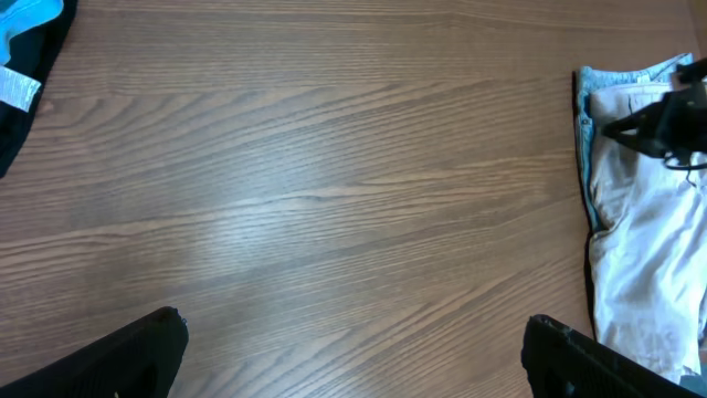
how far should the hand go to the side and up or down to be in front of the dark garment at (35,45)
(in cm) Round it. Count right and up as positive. -26, +6
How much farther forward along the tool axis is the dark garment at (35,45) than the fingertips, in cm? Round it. 25
